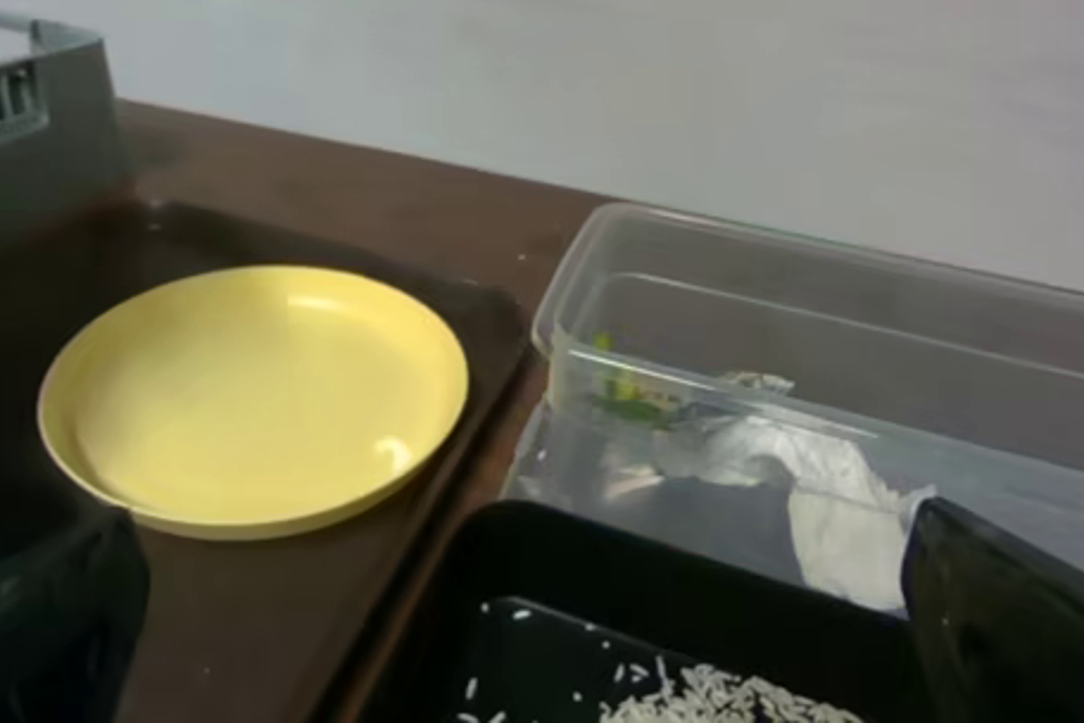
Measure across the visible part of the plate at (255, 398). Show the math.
Actual size ≈ 18.1 cm
Edges: (41, 403), (462, 403)
Apparent size = 462 − 41 = 421 px
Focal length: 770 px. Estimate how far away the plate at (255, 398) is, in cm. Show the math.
Depth = focal length × actual size / apparent size = 770 × 18.1 / 421 = 33.1 cm
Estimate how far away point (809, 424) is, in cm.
25.9
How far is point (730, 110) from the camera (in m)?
0.561
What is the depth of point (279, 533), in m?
0.296
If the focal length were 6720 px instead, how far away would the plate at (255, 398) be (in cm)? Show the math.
Depth = focal length × actual size / apparent size = 6720 × 18.1 / 421 = 288.9 cm
